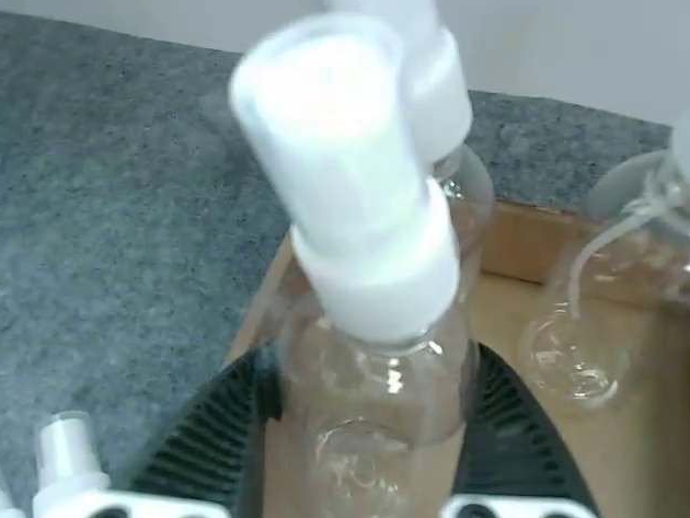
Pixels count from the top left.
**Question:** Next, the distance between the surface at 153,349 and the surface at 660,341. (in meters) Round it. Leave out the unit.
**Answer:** 0.19

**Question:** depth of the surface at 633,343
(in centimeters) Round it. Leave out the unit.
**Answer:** 18

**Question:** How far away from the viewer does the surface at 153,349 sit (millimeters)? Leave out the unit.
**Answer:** 198

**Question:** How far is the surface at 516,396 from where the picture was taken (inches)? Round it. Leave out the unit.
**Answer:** 4

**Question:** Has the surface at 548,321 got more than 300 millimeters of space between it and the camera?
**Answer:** No

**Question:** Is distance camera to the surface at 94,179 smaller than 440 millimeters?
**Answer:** Yes

